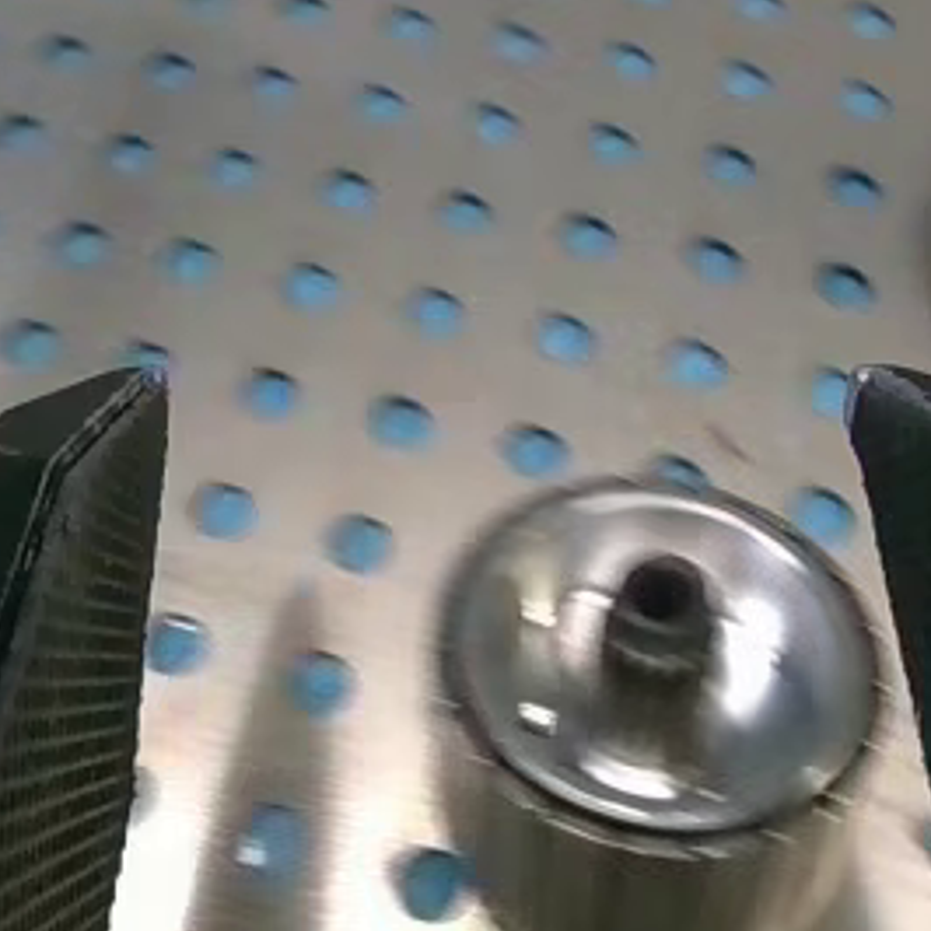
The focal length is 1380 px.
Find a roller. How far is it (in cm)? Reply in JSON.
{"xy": [659, 712], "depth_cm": 12.1}
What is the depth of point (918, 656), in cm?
9.6
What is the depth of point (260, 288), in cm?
18.2
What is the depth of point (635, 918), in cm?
12.1
